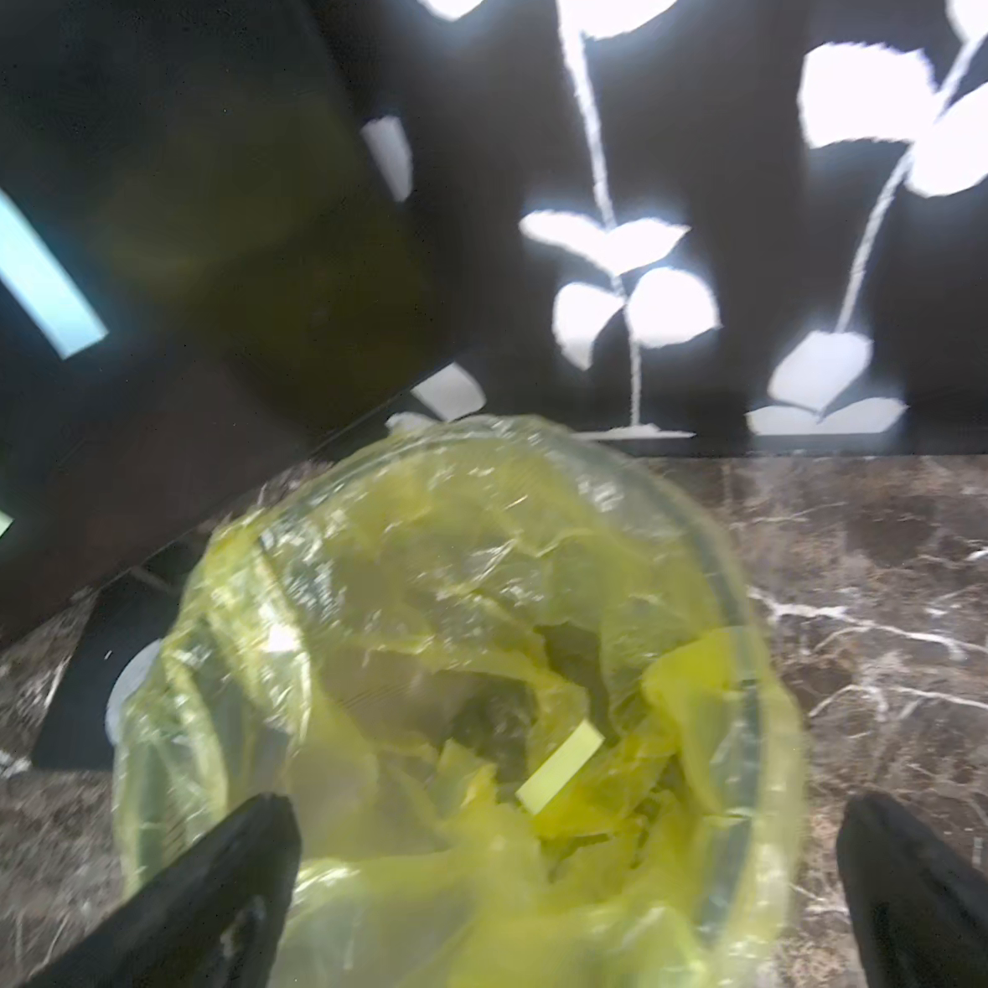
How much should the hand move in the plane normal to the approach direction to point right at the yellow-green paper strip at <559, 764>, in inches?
Left: 0.1 in; down: 9.6 in.
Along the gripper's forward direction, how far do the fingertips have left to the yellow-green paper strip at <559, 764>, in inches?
8.4 in.
